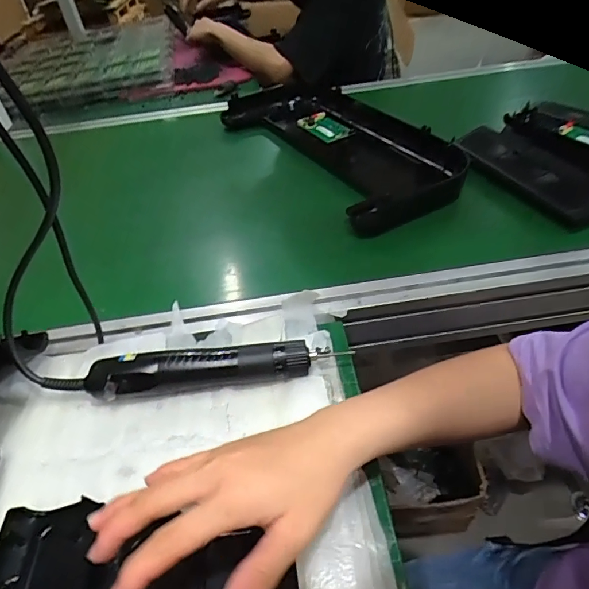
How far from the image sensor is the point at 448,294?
484mm

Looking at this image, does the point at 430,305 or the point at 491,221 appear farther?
the point at 491,221

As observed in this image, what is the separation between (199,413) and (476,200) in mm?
445

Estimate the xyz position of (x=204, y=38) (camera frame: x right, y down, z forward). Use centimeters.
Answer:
(-23.1, -65.9, 114.9)

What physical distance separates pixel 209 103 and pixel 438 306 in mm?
677

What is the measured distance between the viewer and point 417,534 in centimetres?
102.7

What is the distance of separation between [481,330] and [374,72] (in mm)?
834

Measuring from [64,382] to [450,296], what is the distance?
0.39m

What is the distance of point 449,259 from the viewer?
25.48 inches

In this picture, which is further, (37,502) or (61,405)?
(61,405)

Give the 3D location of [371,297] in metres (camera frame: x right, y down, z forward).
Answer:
(0.084, 0.003, 0.489)

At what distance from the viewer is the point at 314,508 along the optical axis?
0.863 feet

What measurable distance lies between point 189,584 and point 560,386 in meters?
0.29

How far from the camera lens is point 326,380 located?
40.9cm

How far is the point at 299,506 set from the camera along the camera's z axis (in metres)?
0.26

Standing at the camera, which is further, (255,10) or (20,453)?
(255,10)

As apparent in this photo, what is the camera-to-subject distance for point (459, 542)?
3.296 feet

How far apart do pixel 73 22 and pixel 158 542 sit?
1.75 m

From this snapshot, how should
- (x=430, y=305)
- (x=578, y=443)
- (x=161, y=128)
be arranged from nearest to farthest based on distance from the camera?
(x=578, y=443) < (x=430, y=305) < (x=161, y=128)

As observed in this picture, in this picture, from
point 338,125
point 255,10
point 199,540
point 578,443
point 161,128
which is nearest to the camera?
point 199,540

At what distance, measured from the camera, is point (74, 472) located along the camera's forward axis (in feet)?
1.18

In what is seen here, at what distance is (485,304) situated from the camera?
498mm

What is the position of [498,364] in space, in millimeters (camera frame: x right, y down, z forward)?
(175, 60, 384)
